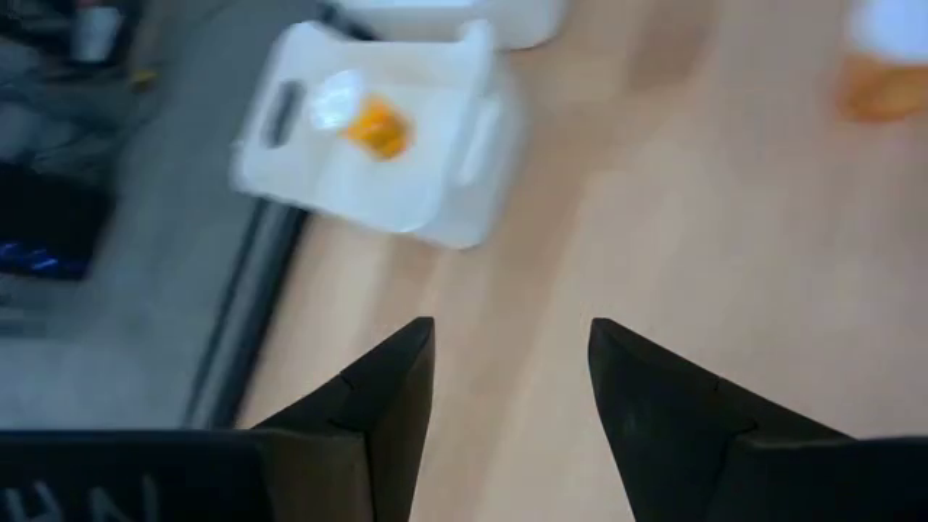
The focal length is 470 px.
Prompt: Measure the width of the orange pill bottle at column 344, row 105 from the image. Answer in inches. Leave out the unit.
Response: 1.7

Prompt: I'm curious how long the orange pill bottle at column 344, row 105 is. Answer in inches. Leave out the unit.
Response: 3.1

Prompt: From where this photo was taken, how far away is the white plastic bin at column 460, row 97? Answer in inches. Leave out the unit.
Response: 14.7

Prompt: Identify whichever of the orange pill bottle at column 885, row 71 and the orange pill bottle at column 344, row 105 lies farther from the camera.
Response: orange pill bottle at column 344, row 105

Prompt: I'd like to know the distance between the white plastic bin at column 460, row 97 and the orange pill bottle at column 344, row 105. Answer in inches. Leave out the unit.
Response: 3.7

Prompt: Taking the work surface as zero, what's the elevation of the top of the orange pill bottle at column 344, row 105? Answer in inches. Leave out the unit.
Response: 3.1

